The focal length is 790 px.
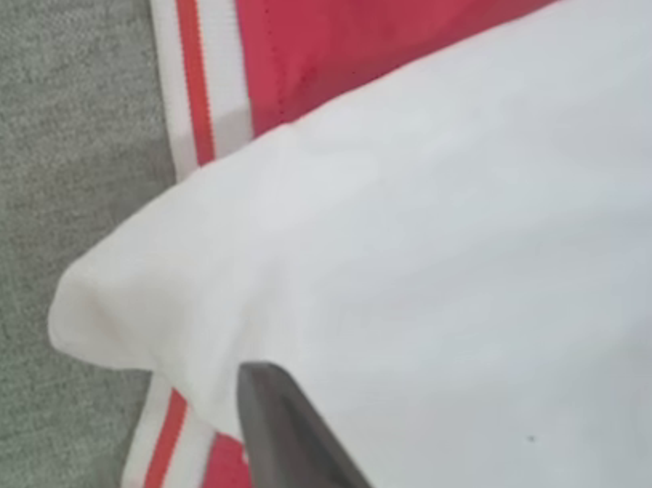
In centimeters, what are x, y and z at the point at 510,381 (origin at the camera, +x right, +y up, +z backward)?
(3.2, -2.5, -15.5)

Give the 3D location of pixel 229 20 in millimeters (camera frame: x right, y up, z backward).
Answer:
(-17, 40, -140)

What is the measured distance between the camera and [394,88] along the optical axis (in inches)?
5.59

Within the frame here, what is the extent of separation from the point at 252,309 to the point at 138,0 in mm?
60

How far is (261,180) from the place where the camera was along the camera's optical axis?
0.13m

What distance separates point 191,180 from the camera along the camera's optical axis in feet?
0.42

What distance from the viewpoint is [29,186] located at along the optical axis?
0.13 meters

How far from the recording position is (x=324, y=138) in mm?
138

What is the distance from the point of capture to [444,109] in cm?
14.6

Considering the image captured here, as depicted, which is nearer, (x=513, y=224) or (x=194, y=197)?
(x=194, y=197)

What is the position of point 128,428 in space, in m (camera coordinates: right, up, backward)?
(-0.036, -0.035, -0.142)

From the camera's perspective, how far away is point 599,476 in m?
0.16

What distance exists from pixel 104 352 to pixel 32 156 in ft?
0.12

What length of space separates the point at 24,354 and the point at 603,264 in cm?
10.6

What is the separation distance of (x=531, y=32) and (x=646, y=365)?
6.5cm

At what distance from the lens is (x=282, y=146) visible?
0.445ft

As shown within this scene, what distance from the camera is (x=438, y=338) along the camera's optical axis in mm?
149

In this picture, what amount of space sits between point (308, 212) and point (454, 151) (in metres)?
0.03

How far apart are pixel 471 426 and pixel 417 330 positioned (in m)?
0.02

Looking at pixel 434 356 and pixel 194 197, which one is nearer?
pixel 194 197
